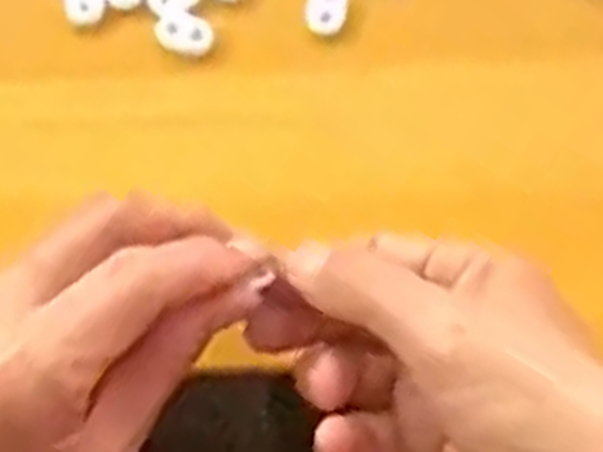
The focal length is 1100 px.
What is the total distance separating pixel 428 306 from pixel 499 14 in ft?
0.562

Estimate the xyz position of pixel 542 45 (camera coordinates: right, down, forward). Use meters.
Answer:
(0.094, -0.071, 0.428)

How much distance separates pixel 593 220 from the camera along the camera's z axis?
0.417 m

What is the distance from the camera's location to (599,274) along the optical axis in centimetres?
41.4

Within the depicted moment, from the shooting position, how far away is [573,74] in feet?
1.394

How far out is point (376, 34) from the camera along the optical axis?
0.431 m

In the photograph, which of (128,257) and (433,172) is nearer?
(128,257)

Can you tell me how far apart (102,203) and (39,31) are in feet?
0.459

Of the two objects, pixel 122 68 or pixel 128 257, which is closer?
pixel 128 257

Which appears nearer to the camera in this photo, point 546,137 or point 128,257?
point 128,257

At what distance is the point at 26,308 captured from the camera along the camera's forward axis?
0.303 m

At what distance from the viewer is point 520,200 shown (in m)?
0.421

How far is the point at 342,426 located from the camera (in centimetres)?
32.2

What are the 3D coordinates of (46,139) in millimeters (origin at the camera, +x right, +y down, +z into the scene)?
(-97, -33, 422)

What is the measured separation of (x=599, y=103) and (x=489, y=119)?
0.042 meters

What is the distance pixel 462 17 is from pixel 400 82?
1.43 inches

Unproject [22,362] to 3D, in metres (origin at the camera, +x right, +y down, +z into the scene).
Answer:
(-0.073, 0.036, 0.291)

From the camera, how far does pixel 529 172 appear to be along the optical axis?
1.384ft

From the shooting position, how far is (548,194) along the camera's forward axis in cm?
42.0

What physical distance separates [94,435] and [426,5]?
0.218 metres

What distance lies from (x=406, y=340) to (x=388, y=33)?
6.59 inches
